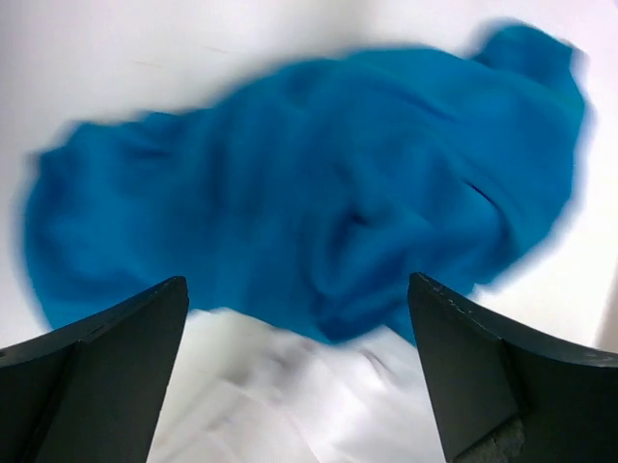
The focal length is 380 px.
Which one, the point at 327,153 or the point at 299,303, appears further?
the point at 299,303

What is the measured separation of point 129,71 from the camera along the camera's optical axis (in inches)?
7.96

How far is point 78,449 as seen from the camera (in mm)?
80

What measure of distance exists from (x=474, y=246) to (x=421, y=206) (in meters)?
0.045

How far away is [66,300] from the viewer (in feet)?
0.652

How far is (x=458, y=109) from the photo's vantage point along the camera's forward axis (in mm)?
246

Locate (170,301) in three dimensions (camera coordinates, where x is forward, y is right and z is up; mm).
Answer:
(130, -48, -23)

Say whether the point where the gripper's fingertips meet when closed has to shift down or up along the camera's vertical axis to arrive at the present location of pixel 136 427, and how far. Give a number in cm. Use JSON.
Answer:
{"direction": "down", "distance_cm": 3.4}

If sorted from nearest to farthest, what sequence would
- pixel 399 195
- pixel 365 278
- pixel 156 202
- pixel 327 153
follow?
pixel 156 202, pixel 327 153, pixel 399 195, pixel 365 278

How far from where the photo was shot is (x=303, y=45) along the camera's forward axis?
24.2cm

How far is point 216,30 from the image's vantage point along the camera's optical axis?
21.8 cm

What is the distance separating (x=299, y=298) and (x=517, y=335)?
17.9 cm

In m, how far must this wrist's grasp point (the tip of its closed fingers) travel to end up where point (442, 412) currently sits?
0.067

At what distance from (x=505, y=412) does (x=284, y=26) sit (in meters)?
0.235

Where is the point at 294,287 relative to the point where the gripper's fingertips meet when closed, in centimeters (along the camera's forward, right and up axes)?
(10.1, -0.5, -1.6)

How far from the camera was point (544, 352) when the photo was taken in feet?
0.236

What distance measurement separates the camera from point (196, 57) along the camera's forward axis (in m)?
0.215

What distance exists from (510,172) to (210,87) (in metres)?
0.203

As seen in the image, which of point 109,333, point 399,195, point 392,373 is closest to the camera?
point 109,333

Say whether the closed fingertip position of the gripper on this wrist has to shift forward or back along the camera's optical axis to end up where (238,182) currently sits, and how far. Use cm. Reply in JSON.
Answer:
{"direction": "forward", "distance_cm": 5.4}

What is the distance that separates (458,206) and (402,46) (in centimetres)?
12.4

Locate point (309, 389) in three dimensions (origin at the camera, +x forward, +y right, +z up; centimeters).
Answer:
(28.6, -0.1, -11.7)

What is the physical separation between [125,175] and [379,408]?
0.260 meters

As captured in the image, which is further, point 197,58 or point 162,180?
point 197,58

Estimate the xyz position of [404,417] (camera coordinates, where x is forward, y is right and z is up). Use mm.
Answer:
(323, 79, -156)

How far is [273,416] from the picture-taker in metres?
0.280

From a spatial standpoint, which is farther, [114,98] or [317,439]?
[317,439]
